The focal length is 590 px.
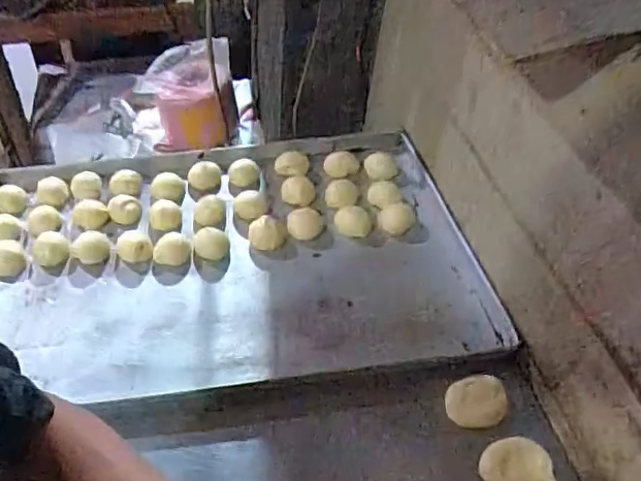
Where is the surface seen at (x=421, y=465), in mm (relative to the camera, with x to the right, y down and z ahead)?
(116, 262, 700)

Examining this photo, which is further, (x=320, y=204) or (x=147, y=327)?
(x=320, y=204)

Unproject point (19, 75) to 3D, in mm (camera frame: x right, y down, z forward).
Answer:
(-1157, -638, 2141)

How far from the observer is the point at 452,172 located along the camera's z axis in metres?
0.932

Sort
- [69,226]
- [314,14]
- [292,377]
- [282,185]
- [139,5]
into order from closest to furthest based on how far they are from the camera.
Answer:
[292,377] → [69,226] → [282,185] → [314,14] → [139,5]

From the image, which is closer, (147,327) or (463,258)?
(147,327)

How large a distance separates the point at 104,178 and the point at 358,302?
0.463 m

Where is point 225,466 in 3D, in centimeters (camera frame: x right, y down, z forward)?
(-10.7, 25.5, 64.6)

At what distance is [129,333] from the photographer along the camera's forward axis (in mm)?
750

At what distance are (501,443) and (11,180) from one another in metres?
0.801

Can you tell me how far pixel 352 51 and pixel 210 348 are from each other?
875 millimetres

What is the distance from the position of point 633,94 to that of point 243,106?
120.9 cm

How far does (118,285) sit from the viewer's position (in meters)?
0.804

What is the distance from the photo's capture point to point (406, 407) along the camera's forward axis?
0.733 m

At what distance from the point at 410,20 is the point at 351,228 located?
34.6cm

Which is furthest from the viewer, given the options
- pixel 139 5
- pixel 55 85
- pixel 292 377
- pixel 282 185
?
pixel 55 85

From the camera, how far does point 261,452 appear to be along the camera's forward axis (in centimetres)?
66.7

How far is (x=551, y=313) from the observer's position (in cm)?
71.5

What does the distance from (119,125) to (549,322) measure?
1169 mm

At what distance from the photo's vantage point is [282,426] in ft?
2.269

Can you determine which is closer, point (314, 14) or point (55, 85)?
point (314, 14)

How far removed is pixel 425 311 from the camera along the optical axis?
0.829m

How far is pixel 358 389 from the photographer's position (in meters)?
0.730
